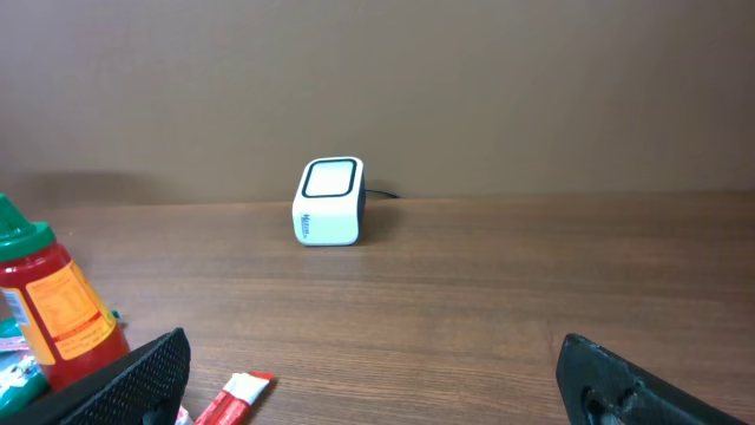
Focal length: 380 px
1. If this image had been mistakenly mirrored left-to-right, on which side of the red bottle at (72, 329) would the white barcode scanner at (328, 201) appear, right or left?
left
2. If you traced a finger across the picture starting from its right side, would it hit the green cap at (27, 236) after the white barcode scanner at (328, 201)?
yes
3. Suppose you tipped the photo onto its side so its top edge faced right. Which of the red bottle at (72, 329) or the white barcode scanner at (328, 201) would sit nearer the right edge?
the white barcode scanner
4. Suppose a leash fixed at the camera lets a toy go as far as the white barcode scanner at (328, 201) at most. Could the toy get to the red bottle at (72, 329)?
yes
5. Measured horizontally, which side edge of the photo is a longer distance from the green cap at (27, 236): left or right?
right
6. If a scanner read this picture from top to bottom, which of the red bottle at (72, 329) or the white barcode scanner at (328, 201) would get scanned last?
the red bottle
